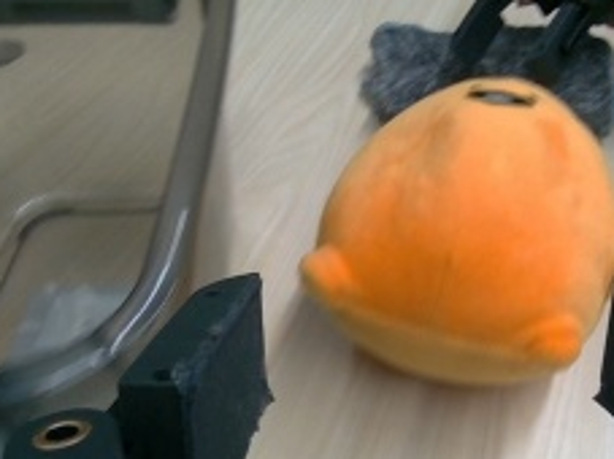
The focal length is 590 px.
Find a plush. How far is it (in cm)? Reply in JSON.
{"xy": [461, 268], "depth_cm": 20.4}
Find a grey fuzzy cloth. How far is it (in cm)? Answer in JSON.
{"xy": [415, 66], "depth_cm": 41.9}
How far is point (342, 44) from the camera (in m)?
0.48
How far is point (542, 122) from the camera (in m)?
0.23
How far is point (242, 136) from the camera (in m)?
0.40
